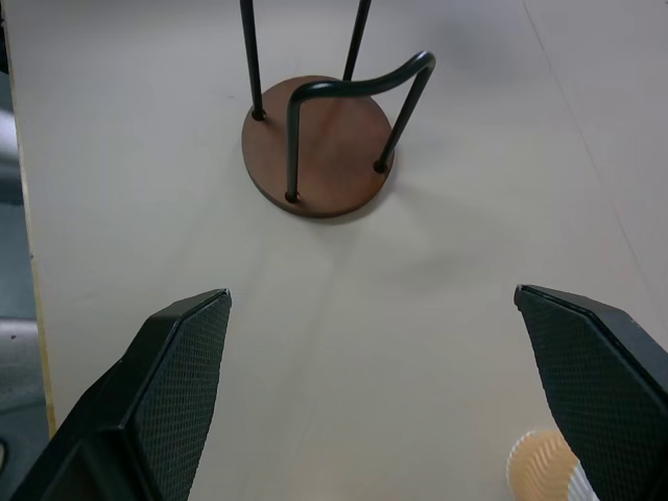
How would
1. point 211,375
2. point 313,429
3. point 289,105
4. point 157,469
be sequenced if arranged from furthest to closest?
point 313,429, point 289,105, point 211,375, point 157,469

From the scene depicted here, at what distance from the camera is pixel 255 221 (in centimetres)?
26.0

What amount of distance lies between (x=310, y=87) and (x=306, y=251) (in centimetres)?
12.2

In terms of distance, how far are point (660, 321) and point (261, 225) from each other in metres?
0.283

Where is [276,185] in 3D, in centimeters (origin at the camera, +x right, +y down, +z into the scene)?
(-3.3, -4.2, 26.3)

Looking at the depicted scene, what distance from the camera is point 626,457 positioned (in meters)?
0.065

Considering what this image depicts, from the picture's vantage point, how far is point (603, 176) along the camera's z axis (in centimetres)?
30.4

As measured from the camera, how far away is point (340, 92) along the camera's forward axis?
15.7 cm

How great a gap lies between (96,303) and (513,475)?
261 mm

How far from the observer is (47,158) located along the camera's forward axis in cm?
25.5

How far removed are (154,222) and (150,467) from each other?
0.213 metres

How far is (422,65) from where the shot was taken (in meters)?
0.165

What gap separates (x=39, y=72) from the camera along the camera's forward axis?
10.48 inches

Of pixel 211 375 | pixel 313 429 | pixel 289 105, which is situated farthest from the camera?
pixel 313 429

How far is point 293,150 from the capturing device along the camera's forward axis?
200 mm

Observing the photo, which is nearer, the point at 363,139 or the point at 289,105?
the point at 289,105

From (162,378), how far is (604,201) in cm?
33.3

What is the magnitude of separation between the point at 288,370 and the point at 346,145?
15.0cm

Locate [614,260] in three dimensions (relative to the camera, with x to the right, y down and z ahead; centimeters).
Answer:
(20.3, 0.7, 29.0)

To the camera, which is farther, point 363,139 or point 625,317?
point 363,139

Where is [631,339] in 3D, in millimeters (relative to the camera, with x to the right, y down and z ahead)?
(52, 15, 69)

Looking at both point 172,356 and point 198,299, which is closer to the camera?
point 172,356

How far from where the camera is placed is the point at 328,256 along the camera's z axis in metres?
0.261
